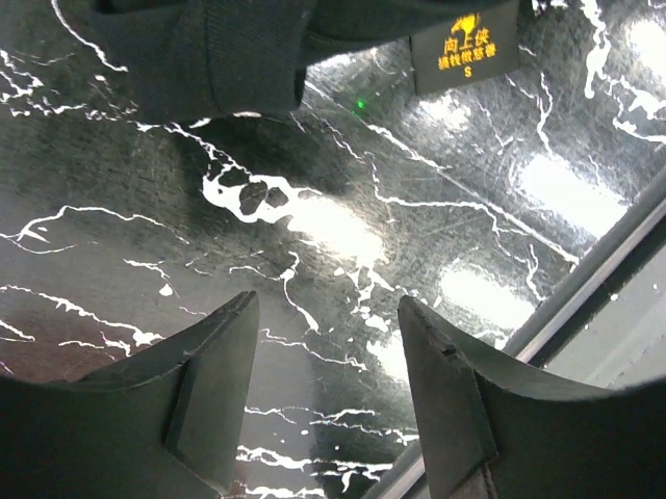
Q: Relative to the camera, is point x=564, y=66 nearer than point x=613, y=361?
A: yes
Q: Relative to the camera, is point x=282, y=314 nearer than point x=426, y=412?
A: no
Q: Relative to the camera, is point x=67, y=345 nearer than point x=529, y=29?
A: no
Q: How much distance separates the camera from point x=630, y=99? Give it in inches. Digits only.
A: 7.4
